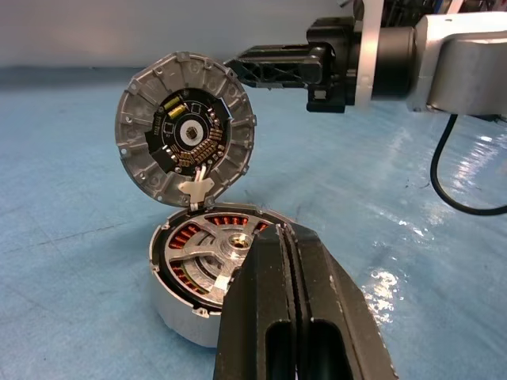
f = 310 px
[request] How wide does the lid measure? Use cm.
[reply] The lid is roughly 8.4 cm across.
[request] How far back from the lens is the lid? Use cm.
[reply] The lid has a depth from the camera of 18.6 cm.
